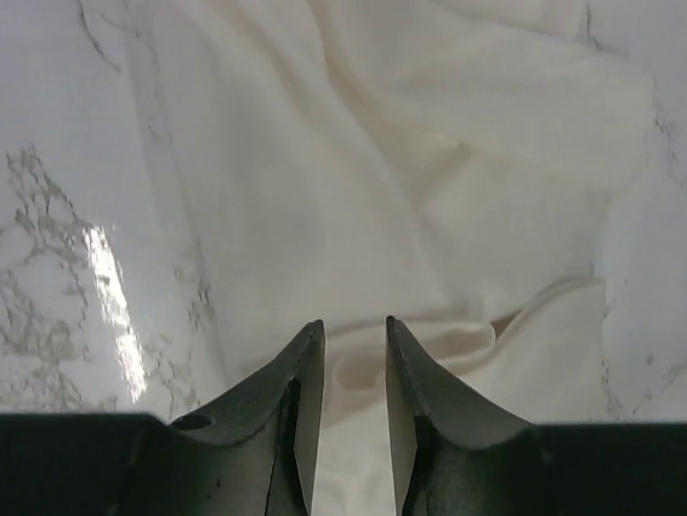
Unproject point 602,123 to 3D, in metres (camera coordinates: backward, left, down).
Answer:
(-0.247, -0.137, -0.071)

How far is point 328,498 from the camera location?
0.266 meters

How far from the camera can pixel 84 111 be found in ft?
0.639

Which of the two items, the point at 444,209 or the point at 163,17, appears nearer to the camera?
the point at 163,17

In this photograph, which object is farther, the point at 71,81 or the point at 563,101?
the point at 563,101

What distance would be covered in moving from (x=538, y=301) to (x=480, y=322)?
5.1cm

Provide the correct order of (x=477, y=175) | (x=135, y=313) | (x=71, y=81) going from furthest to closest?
1. (x=477, y=175)
2. (x=135, y=313)
3. (x=71, y=81)

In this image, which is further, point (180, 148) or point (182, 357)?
point (182, 357)

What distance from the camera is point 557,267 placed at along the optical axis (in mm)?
265

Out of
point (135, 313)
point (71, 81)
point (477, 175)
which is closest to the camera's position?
point (71, 81)

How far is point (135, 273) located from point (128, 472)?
0.197m

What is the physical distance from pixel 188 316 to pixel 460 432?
0.181m

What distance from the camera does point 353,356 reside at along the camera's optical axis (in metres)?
0.218

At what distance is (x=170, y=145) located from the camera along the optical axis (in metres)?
0.205

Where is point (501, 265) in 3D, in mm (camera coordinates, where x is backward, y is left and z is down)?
(-245, -82, 4)

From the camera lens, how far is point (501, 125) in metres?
0.225

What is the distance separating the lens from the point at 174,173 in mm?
208

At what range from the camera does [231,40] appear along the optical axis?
7.93 inches

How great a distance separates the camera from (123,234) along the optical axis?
0.209m

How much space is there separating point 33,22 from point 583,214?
0.896 ft

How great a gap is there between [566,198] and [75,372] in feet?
0.856

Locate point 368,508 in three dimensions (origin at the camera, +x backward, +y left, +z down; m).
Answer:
(-0.275, -0.015, 0.148)

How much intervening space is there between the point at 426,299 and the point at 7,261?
0.179 meters
